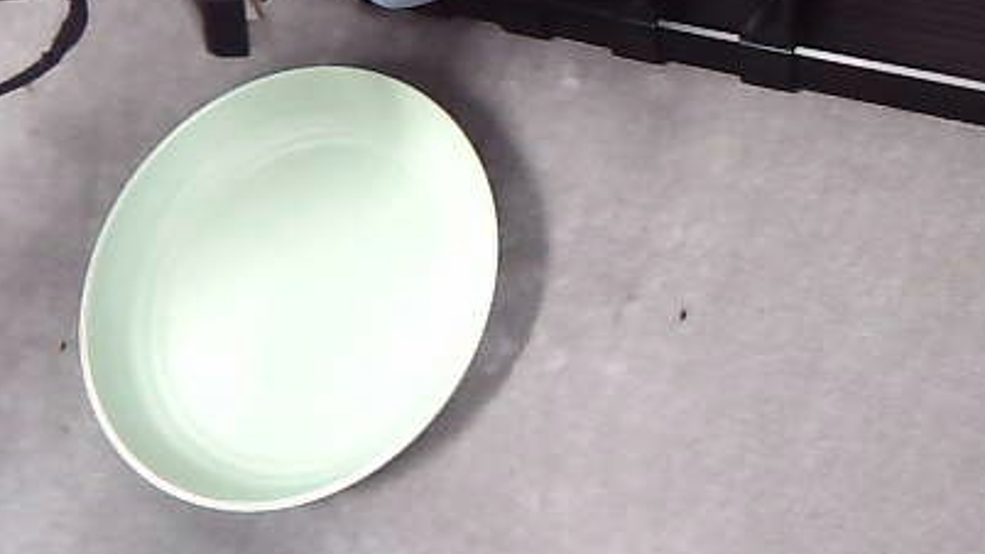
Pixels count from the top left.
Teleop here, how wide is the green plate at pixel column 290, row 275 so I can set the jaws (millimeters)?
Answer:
Approximately 198 mm
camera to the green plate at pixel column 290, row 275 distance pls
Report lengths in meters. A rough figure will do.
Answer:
Approximately 0.50 m
